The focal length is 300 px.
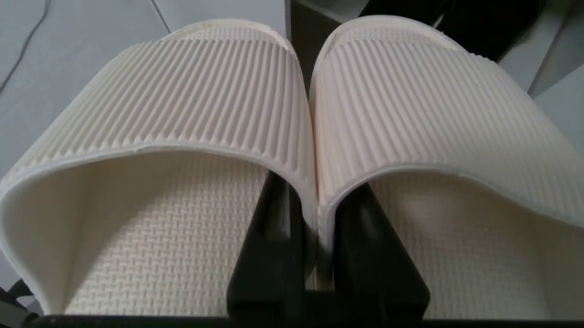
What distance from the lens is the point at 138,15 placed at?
997mm

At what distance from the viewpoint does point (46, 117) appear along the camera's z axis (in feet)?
2.943

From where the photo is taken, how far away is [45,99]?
3.030 feet
